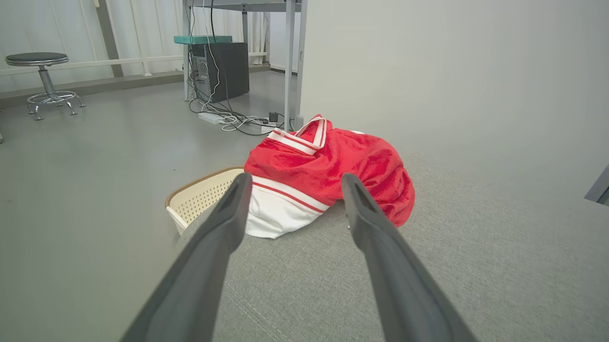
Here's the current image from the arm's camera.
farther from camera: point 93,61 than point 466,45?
yes
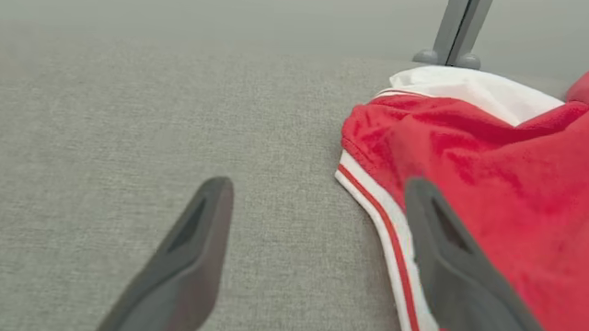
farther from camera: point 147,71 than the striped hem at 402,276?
yes
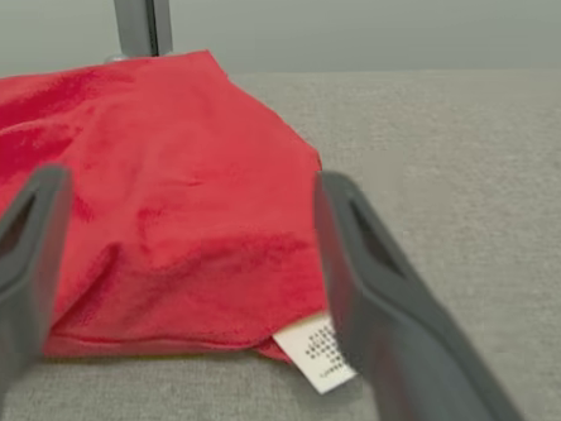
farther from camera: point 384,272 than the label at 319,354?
no
